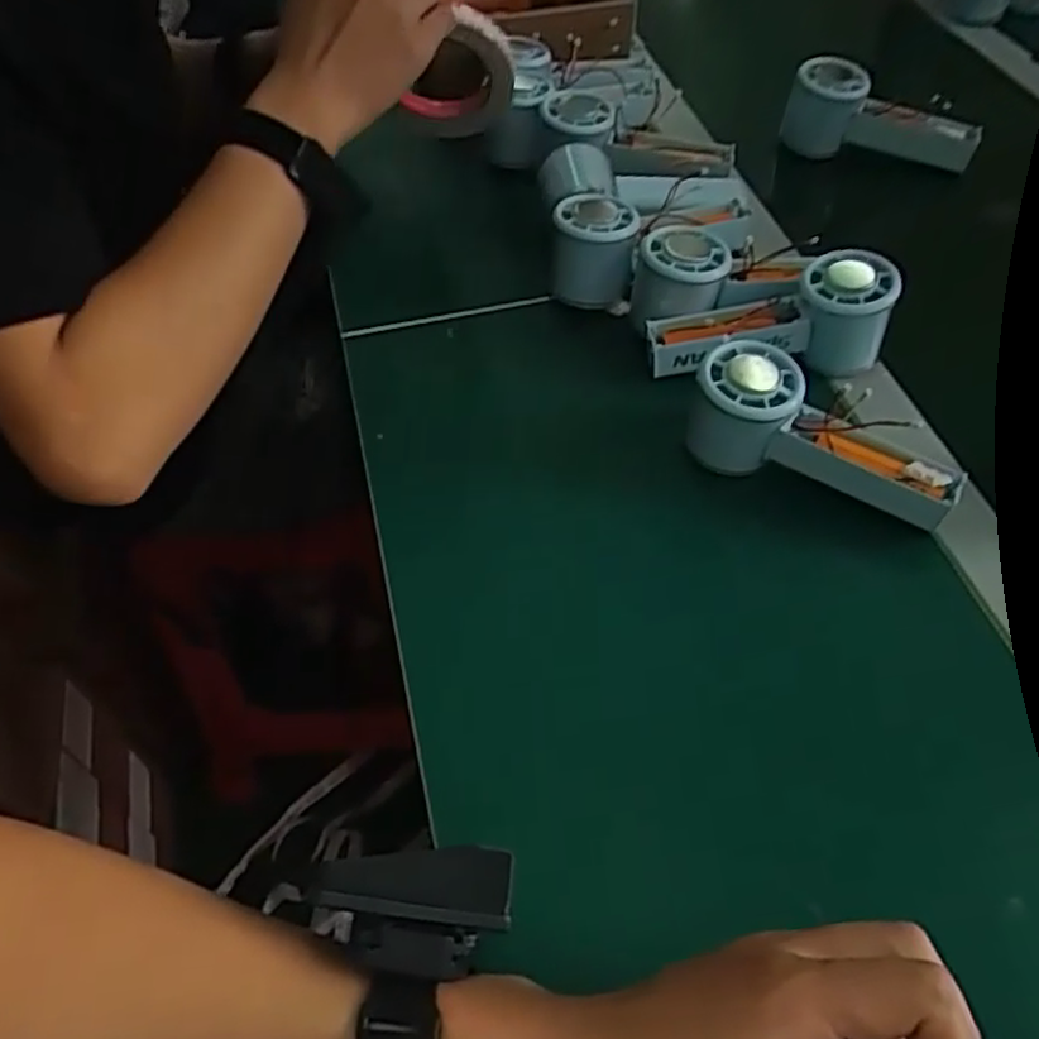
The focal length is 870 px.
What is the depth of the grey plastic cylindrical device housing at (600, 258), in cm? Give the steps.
Edges: (593, 193), (593, 310)
Actual size ≈ 8.0 cm
Size in pixels = 310 - 193 = 117 px
Distance from the camera = focal length * actual size / size in pixels = 870 * 8.0 / 117 = 59.5 cm
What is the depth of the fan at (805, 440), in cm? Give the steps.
Edges: (692, 400), (965, 476)
Actual size ≈ 15.9 cm
Size in pixels = sqrt((965 - 692)^2 + (476 - 400)^2) = 283 px
Distance from the camera = focal length * actual size / size in pixels = 870 * 15.9 / 283 = 48.9 cm
